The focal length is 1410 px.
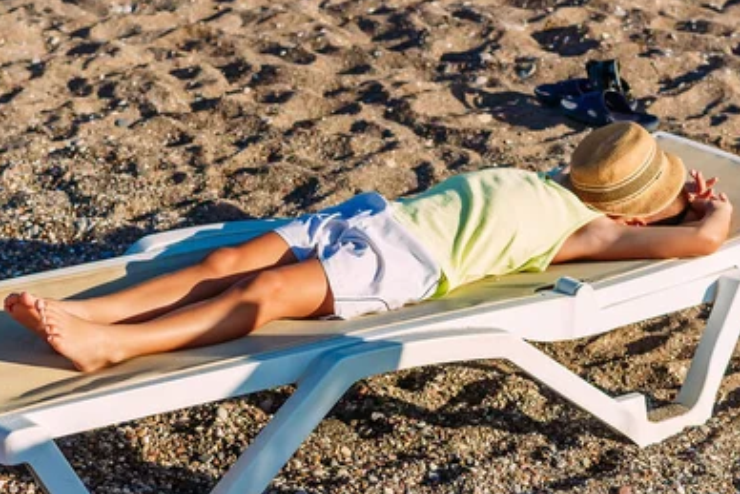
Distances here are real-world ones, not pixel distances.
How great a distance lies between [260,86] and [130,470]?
3.03 m

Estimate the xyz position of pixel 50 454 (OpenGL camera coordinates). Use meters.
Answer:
(-0.79, -0.51, -3.46)

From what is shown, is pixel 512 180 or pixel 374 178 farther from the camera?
pixel 374 178

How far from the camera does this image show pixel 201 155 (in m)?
6.27

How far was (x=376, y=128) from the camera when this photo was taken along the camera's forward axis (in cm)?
645

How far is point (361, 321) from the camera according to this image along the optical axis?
4197mm

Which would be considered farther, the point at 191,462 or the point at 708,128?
the point at 708,128

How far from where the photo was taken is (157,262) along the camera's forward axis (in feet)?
15.3

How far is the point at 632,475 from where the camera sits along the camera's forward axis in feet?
14.0

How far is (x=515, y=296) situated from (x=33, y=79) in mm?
3637

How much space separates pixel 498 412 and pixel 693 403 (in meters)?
0.61

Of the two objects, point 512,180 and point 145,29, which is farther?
point 145,29

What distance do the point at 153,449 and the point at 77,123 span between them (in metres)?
2.63

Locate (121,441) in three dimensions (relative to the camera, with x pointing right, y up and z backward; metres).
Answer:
(-0.78, -0.61, -4.39)

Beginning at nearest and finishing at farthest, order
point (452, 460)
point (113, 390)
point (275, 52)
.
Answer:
point (113, 390), point (452, 460), point (275, 52)

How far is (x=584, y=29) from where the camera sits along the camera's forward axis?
7.39 metres

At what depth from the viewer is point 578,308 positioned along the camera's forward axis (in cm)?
425

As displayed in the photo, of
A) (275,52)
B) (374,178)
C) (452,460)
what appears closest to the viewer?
(452,460)

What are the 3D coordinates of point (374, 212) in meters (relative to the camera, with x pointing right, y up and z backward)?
(0.01, 0.11, -4.51)

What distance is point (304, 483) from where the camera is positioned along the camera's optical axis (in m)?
4.18

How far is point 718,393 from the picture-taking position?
4792 mm

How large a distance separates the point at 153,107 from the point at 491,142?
163 cm

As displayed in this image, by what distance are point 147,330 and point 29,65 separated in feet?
11.9
